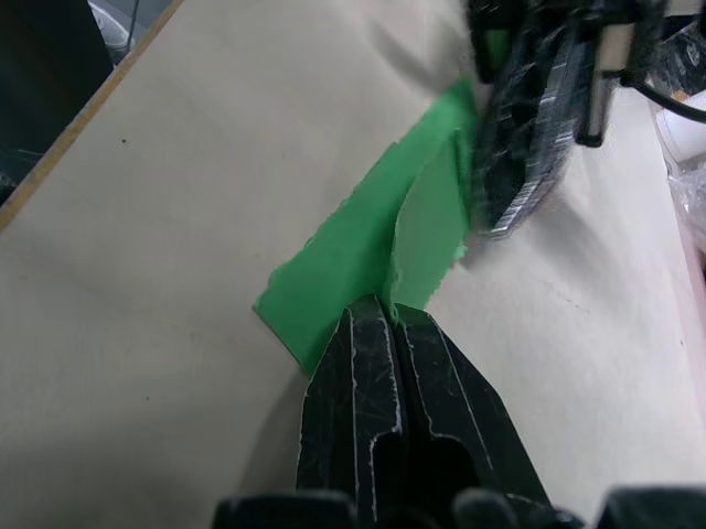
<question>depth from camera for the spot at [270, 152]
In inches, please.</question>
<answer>4.2 in</answer>
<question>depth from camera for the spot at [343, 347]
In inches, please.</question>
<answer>3.0 in</answer>
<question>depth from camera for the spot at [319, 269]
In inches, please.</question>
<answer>4.1 in</answer>
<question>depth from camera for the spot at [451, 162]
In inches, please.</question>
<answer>5.8 in</answer>
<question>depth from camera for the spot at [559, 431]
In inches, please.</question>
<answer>5.7 in</answer>
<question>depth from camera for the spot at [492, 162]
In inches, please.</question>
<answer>5.0 in</answer>
